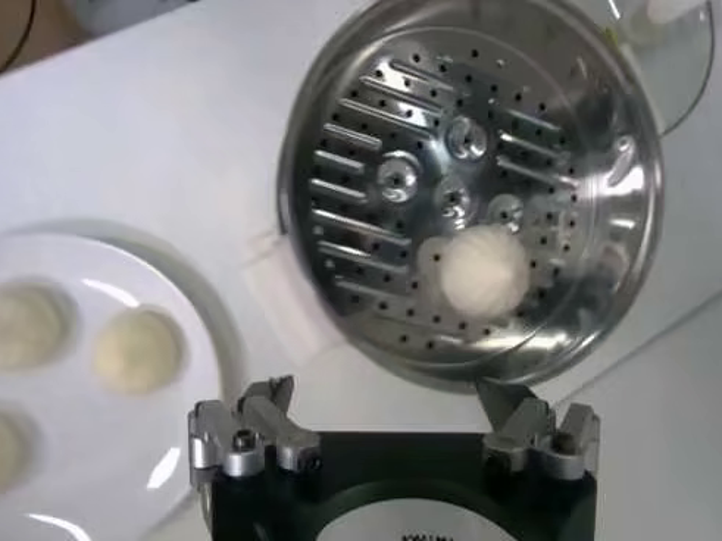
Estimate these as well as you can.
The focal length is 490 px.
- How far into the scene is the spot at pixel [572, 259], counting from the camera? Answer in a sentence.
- I'd estimate 44.0 centimeters.
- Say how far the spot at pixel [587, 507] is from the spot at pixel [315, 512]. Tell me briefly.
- Just about 7.6 centimeters.
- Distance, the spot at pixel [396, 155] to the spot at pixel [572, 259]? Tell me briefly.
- ~18.8 centimeters
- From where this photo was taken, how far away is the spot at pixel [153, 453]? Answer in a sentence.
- Its depth is about 48.9 centimeters.
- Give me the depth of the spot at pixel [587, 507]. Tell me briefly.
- 13.5 centimeters.
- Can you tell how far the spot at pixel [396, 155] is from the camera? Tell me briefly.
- Roughly 40.2 centimeters.
